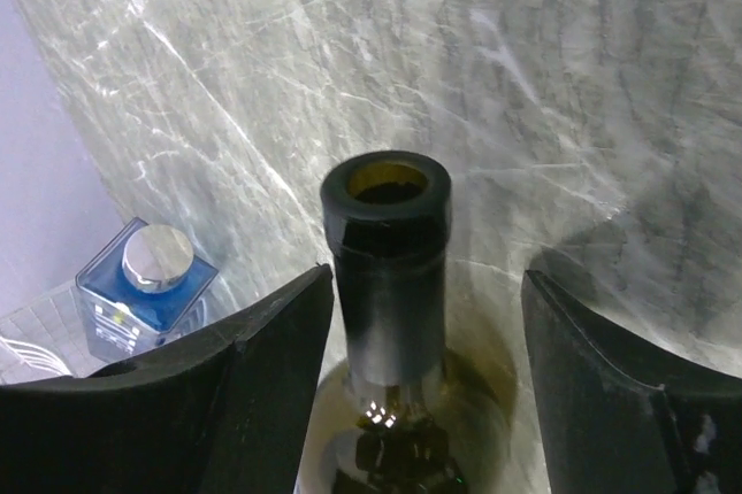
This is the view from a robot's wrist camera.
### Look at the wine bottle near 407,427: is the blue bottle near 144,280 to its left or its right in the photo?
left

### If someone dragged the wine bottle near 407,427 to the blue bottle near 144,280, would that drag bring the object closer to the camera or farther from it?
farther

